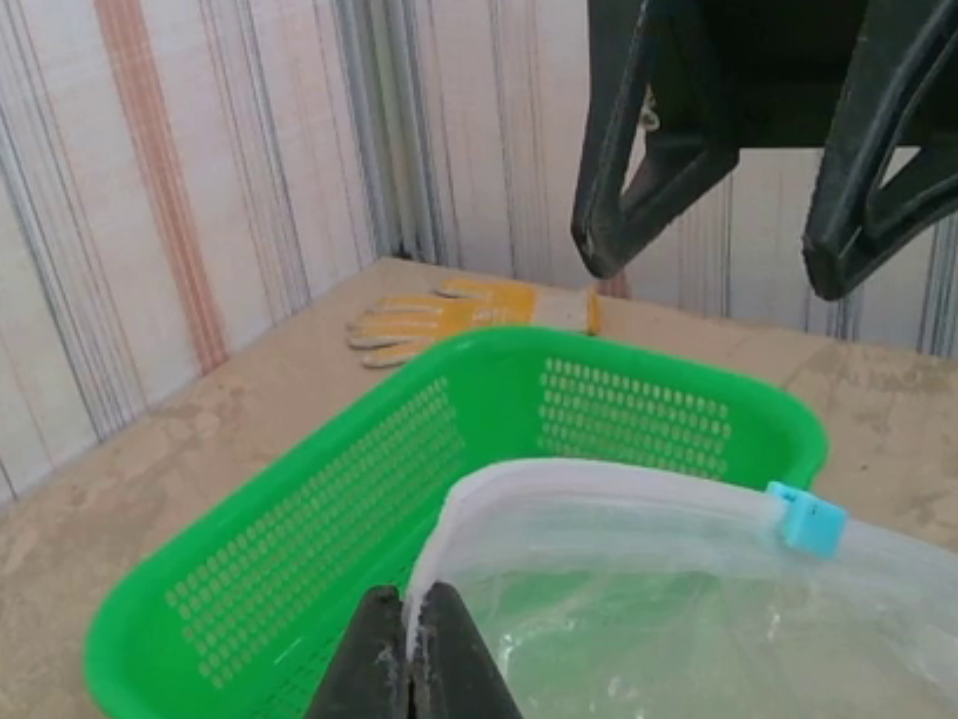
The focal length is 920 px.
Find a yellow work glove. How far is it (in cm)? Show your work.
Position in the image: (400, 327)
Edge pixels: (349, 333), (595, 295)
Size in the image = √((595 − 349)² + (333 − 295)²) = 249 px
Actual size ≈ 23.4 cm
Depth = focal length × actual size ÷ size in the image = 920 × 23.4 ÷ 249 = 86.5 cm
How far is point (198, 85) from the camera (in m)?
0.826
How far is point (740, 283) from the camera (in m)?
0.858
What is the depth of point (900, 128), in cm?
15.3
